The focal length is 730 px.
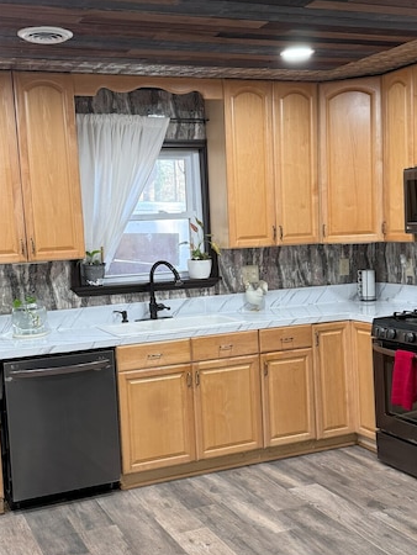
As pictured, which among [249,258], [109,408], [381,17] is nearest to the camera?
[381,17]

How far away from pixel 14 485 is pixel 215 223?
203 centimetres

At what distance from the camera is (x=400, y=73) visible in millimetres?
4399

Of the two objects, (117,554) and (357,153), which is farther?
(357,153)

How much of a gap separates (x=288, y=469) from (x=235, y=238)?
1443 mm

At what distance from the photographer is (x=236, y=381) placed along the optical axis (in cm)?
432

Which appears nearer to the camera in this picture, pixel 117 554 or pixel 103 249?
pixel 117 554

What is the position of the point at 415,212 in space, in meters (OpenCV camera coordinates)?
(1.21, -0.38, 4.32)

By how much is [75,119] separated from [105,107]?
0.78ft

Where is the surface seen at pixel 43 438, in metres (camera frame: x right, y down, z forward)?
(-0.87, 0.85, 3.84)

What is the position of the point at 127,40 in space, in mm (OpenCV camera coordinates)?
(-378, -1109, 3479)

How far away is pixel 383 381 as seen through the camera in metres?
4.23

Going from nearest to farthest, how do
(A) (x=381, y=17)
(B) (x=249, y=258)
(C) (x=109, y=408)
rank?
1. (A) (x=381, y=17)
2. (C) (x=109, y=408)
3. (B) (x=249, y=258)

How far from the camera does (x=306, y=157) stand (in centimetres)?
474

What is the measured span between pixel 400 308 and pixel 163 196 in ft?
5.58

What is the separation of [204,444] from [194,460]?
110 millimetres

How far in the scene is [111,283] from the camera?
4628mm

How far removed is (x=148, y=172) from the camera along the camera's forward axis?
462cm

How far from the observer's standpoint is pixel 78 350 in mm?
3895

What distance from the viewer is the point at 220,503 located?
385cm

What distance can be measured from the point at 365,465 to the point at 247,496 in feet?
2.70

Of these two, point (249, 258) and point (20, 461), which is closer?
point (20, 461)

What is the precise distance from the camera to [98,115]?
452 centimetres
